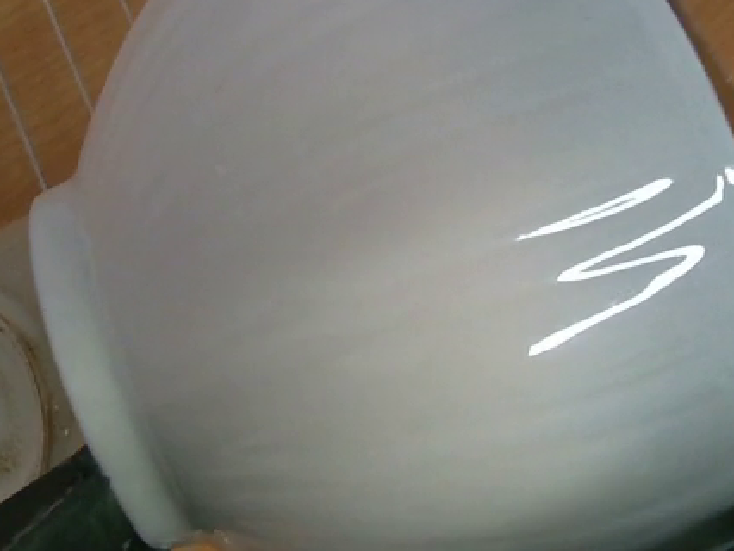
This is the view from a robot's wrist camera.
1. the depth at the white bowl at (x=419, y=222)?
Depth: 6 cm.
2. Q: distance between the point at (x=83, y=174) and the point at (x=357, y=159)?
It comes to 4 cm.
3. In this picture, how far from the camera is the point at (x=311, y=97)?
Maybe 6 cm.
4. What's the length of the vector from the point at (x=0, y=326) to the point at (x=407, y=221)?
approx 15 cm
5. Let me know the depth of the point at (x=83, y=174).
I'd say 8 cm.
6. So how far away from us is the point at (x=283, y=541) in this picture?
It's 7 cm away.
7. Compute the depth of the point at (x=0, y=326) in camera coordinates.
I'd say 17 cm.
